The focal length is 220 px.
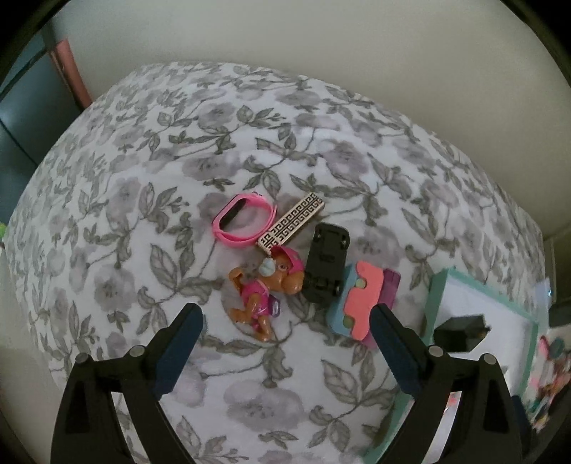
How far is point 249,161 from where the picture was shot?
253 mm

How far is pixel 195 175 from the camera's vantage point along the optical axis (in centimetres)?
24.3

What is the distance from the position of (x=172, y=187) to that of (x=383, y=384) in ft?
1.069

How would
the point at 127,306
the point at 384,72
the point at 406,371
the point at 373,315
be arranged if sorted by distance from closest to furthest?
the point at 406,371
the point at 373,315
the point at 127,306
the point at 384,72

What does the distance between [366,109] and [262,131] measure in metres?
0.193

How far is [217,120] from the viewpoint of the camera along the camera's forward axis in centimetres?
28.6

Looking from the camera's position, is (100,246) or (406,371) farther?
(100,246)

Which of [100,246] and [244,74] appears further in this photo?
[244,74]

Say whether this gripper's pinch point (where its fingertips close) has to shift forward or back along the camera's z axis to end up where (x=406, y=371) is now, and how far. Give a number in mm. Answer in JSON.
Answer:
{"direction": "back", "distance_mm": 65}

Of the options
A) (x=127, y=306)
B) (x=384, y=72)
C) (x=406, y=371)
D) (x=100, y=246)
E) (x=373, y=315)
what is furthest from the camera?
(x=384, y=72)

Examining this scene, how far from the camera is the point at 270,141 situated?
0.269m

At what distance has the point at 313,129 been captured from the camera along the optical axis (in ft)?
0.918

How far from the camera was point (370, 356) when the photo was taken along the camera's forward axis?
7.24 inches

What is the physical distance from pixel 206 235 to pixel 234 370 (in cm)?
13.9

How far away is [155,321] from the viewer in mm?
186

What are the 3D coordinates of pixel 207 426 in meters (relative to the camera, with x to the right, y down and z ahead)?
(-0.076, 0.179, 0.152)

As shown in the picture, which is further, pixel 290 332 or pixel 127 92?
pixel 127 92

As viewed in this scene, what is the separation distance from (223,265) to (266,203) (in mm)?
76

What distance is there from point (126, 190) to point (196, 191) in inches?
4.53

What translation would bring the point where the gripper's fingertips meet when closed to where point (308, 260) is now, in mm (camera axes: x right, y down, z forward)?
(21, -21, 62)

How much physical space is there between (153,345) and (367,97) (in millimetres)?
458

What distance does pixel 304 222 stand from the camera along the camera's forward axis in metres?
0.214

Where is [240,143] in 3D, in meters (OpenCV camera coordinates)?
(-0.059, -0.136, 0.267)

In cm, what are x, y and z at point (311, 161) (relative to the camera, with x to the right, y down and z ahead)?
(3.4, -10.5, 25.8)

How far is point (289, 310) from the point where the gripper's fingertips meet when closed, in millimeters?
73

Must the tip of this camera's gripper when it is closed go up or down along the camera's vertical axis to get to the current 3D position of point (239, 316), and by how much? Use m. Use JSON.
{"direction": "down", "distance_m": 0.022}

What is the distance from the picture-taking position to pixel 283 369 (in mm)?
179
